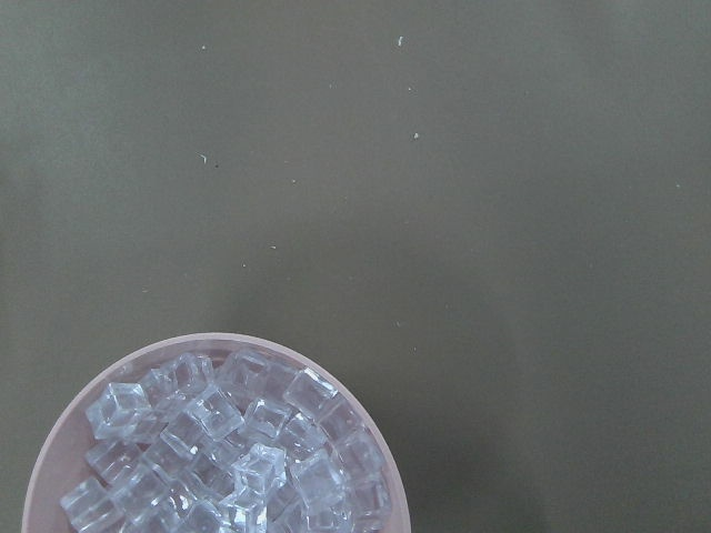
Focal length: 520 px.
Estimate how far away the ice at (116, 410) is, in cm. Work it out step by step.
Real size ≈ 3.4 cm
Edge pixels: (95, 434), (139, 386)
Size in the image = √((139 - 95)² + (434 - 386)²) = 65 px
Depth = focal length · real size / size in the image = 520 · 3.4 / 65 = 27.2 cm
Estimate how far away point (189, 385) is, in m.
0.289
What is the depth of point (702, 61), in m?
0.349
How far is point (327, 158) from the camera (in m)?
0.369
